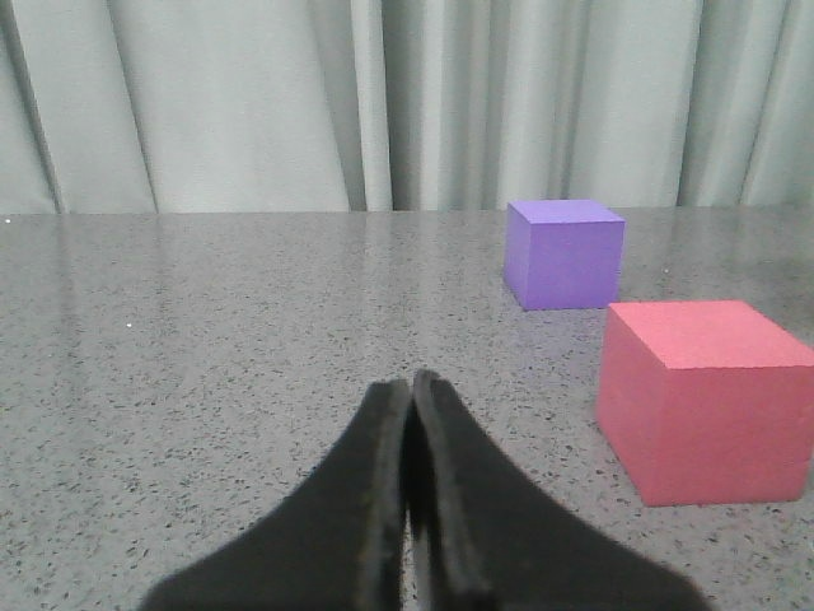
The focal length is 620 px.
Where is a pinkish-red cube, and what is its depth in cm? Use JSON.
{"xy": [705, 404], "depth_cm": 22.3}
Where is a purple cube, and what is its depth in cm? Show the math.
Position in the image: (564, 242)
Opposite edges: (505, 254), (621, 254)
Size in pixels = 621 − 505 = 116 px
Real size ≈ 8.0 cm
Depth = focal length × real size / size in pixels = 620 × 8.0 / 116 = 42.8 cm
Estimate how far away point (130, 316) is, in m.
0.405
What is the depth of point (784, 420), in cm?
22.6
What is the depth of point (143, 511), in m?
0.236
